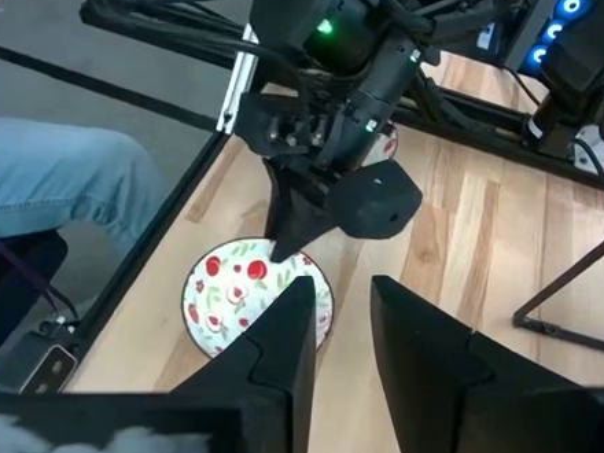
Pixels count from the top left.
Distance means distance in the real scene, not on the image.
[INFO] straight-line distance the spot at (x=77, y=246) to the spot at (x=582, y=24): 116.3 cm
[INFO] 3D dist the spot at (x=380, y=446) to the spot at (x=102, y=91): 178.0 cm
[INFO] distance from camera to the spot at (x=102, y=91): 175.3 cm
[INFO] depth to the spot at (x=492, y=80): 63.1 cm
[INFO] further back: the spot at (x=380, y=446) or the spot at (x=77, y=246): the spot at (x=77, y=246)
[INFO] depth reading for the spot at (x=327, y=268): 44.2 cm
